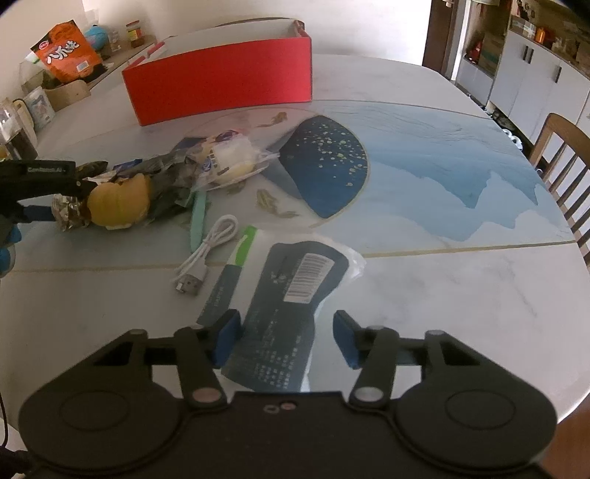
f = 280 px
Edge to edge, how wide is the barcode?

About 0.6 inches

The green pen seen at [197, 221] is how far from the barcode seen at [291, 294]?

About 5.5 inches

